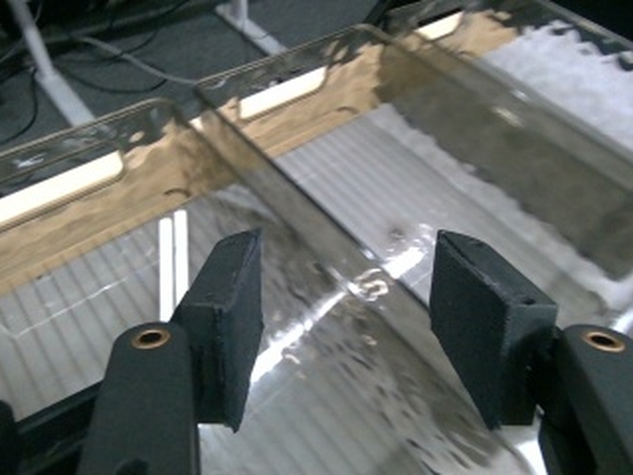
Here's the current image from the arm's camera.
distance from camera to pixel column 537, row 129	27.6 centimetres
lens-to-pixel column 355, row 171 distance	33.8 centimetres
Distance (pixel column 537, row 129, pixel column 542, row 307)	24.5 centimetres
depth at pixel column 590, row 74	38.9 centimetres
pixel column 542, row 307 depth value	6.9 centimetres
